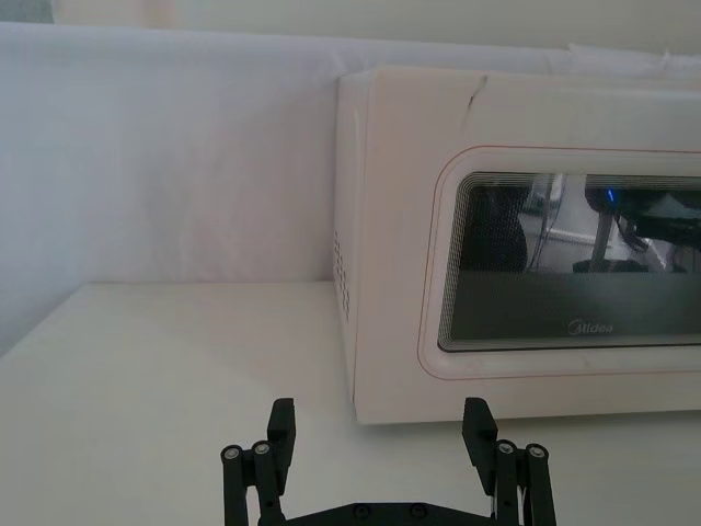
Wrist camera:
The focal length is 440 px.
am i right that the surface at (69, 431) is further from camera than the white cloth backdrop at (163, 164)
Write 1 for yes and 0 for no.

0

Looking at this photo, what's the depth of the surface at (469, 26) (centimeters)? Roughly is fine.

59

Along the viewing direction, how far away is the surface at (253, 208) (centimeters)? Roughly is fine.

54

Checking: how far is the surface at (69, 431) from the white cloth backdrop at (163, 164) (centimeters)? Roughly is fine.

30

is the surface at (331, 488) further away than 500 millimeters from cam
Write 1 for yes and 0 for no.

0

